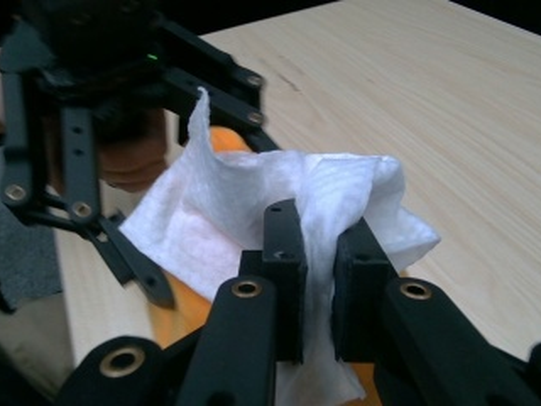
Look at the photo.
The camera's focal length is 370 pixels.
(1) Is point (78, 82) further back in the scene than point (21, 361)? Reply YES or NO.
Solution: NO
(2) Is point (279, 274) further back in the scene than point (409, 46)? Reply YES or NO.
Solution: NO
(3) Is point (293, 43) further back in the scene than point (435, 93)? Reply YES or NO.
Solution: YES
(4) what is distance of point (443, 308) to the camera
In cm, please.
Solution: about 6.2 cm
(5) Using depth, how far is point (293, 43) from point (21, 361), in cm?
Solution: about 45.3 cm
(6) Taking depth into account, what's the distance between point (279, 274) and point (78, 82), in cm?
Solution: about 12.3 cm
